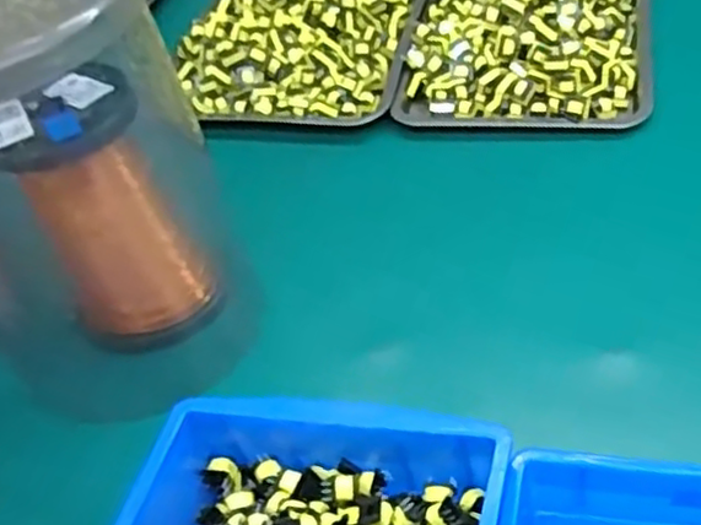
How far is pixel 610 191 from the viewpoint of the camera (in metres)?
0.742

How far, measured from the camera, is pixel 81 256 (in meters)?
0.683

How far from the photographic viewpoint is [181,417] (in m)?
0.547

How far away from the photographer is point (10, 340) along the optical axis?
27.79 inches

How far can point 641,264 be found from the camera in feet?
2.227

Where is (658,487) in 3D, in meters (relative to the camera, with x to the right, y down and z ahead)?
(0.198, 0.144, 0.465)

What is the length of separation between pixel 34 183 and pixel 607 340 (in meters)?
0.459

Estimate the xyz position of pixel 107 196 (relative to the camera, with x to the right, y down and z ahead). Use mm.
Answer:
(-179, -46, 658)

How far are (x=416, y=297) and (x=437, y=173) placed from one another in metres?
0.150

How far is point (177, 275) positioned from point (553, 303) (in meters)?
0.325

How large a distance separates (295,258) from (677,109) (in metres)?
0.424

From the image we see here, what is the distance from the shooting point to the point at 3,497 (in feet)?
2.181

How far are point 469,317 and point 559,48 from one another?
1.080 ft

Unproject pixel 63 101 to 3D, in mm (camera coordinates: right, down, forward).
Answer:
(-205, -114, 653)

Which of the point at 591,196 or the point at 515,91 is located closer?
the point at 591,196

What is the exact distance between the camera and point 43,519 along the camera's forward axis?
65.6cm

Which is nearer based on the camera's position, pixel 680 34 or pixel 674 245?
pixel 674 245

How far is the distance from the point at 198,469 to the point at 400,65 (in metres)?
0.531

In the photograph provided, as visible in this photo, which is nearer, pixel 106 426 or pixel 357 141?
pixel 106 426

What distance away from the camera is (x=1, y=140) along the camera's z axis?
2.048 feet

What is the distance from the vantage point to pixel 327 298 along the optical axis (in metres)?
0.697
